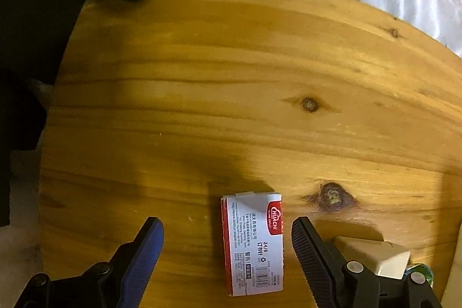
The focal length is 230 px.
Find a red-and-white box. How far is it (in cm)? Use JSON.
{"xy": [253, 219], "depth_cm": 13.6}
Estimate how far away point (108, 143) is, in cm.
15.7
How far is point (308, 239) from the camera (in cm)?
9.3
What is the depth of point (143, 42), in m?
0.158
